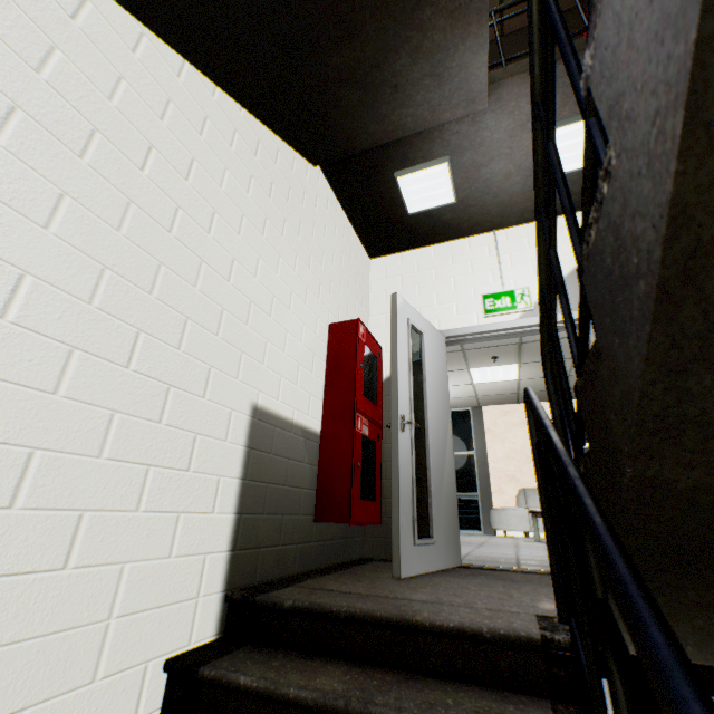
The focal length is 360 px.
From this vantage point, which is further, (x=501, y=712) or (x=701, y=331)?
(x=501, y=712)

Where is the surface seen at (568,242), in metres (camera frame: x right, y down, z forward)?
(2.18, -1.18, 3.68)

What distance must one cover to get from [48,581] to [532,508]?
30.1 feet

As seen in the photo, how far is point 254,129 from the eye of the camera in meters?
2.41

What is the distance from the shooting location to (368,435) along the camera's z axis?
293 cm

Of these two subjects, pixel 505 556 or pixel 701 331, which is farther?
pixel 505 556

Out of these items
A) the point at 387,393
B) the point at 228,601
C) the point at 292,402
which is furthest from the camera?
the point at 387,393

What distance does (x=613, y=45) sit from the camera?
47 cm

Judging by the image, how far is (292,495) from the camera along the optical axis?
7.57 ft

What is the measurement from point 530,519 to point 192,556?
27.4ft

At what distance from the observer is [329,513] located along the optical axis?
2494 mm

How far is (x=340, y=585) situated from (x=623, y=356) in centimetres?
192

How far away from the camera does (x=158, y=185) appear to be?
1.61 m

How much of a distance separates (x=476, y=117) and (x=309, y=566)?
3.63 m

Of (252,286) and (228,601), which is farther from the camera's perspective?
(252,286)

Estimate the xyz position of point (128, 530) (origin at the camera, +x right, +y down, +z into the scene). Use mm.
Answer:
(-831, 632, 1300)

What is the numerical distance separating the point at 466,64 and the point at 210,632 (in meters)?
3.39

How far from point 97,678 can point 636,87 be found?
193 cm

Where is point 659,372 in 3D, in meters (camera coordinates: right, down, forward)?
(0.43, 0.02, 0.51)

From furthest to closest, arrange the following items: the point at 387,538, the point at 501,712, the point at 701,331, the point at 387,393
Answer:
the point at 387,393 > the point at 387,538 > the point at 501,712 > the point at 701,331

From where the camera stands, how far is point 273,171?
2580mm

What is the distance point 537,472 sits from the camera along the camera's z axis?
62.7 inches

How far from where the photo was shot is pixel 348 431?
2.68m
